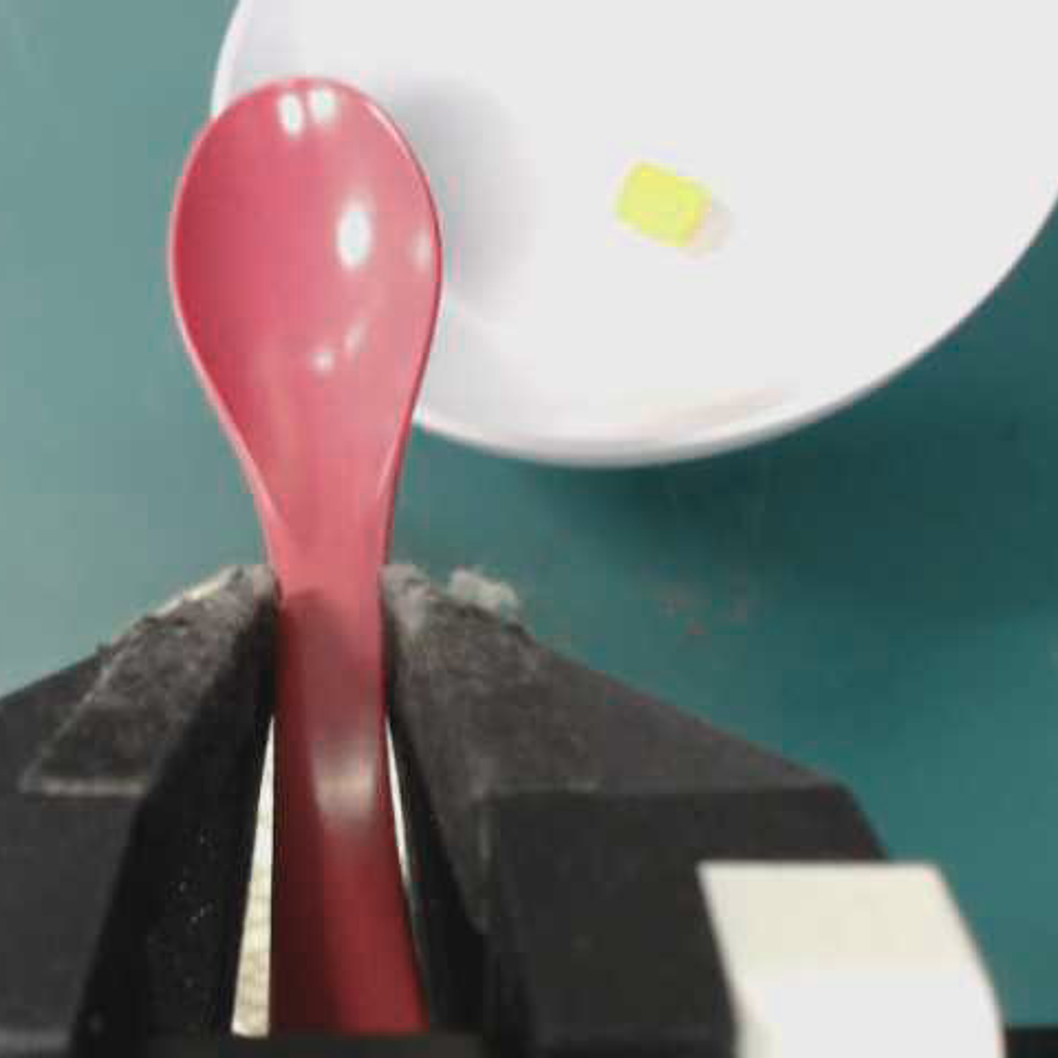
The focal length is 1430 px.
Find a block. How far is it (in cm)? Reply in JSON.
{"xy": [664, 203], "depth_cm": 27.9}
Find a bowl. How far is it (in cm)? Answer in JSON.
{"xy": [693, 289], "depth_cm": 28.6}
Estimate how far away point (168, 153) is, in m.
0.35
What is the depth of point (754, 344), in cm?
27.5
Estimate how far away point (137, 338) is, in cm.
32.9
